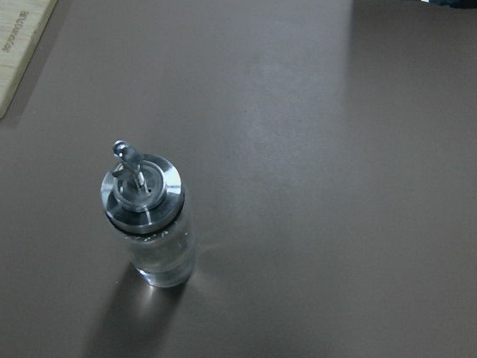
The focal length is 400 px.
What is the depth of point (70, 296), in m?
0.382
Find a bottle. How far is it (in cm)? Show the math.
Pixel: (143, 192)
Edges: (114, 226), (187, 196)
Apparent size = sqrt((187 - 114)^2 + (226 - 196)^2) = 79 px
Actual size ≈ 5.4 cm
Distance from the camera = focal length * actual size / apparent size = 400 * 5.4 / 79 = 27.3 cm
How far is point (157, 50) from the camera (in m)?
0.509
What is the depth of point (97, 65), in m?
0.496
